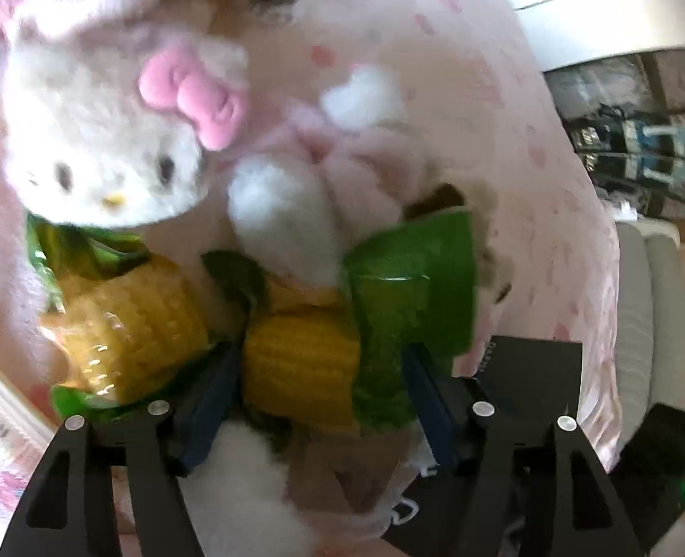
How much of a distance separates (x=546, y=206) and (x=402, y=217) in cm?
41.7

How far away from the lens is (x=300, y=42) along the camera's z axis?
4.99 inches

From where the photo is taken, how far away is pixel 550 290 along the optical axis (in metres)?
0.438

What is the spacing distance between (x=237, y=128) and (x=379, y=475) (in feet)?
0.562

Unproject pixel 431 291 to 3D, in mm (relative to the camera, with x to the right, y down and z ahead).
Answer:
(31, 5, 106)

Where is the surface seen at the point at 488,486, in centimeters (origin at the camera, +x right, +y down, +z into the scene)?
(3.1, 4.3, 4.8)

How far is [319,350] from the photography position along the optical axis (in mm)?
107

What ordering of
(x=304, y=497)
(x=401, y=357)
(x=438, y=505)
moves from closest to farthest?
(x=401, y=357), (x=304, y=497), (x=438, y=505)

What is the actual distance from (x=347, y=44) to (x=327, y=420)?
201 mm

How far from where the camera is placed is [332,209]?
0.344 ft

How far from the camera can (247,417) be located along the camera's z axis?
12.0 cm

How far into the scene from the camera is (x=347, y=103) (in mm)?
119

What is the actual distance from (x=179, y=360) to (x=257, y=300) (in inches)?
1.52

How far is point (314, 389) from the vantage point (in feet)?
0.348

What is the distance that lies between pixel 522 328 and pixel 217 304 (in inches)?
14.47

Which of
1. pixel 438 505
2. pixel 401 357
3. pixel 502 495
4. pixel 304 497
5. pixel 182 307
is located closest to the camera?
pixel 502 495

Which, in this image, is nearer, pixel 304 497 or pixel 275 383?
pixel 275 383

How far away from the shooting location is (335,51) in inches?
5.58

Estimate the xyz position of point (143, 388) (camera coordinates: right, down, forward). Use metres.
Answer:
(-0.059, 0.034, 0.074)

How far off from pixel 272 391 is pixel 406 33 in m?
0.270

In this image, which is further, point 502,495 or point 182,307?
point 182,307

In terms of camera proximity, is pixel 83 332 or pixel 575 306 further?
pixel 575 306

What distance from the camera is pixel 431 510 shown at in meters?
0.202
